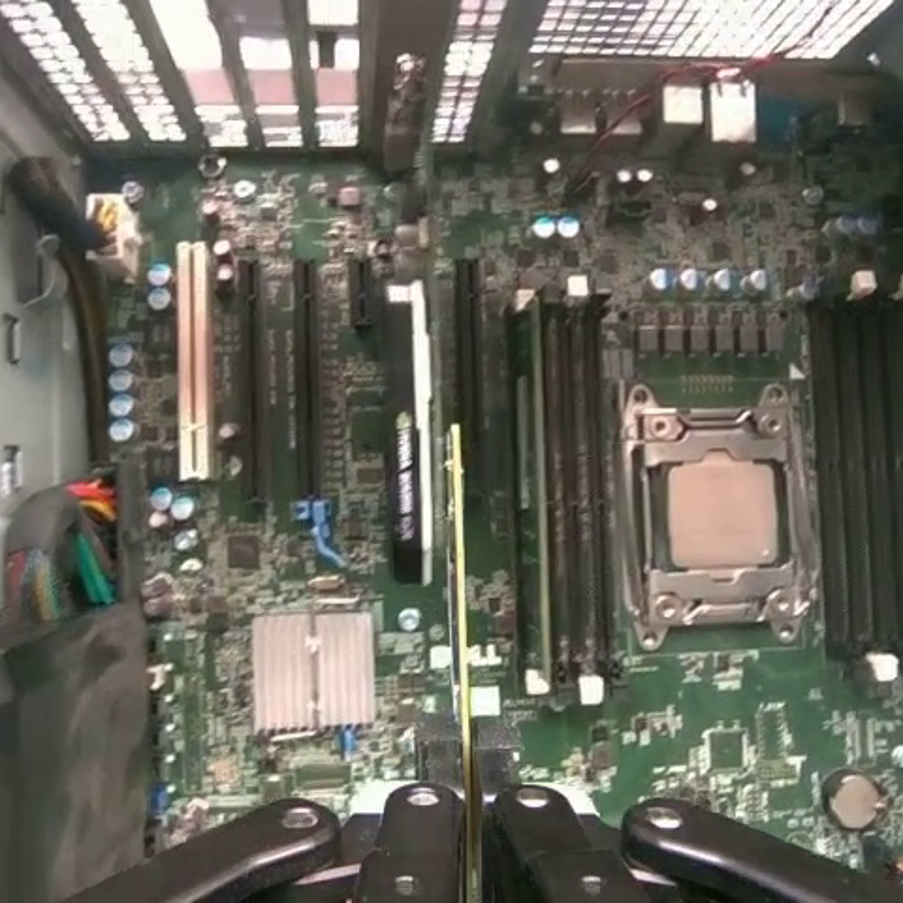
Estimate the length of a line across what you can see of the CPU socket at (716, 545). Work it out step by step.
Physical size ≈ 8.3 cm
Edge pixels: (715, 409), (718, 624)
Size in pixels = √((718 − 715)² + (624 − 409)²) = 215 px
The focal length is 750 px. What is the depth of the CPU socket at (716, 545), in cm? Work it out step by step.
Distance from the camera = focal length × physical size / size in pixels = 750 × 8.3 / 215 = 29.0 cm
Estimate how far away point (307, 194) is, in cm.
28.7
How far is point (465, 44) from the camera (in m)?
0.22
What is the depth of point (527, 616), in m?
0.28
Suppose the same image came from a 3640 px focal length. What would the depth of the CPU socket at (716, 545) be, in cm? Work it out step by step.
Distance from the camera = focal length × physical size / size in pixels = 3640 × 8.3 / 215 = 140.5 cm
